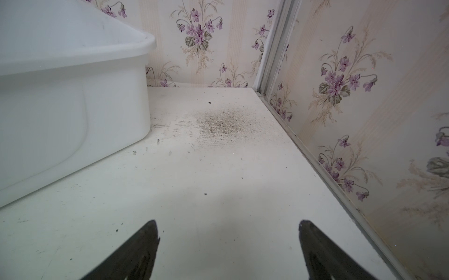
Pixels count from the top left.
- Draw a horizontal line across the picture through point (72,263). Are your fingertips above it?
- yes
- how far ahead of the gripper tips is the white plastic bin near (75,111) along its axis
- 10.2 cm
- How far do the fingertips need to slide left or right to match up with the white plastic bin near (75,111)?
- left: 16.0 cm
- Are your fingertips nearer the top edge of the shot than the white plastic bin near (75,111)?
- no
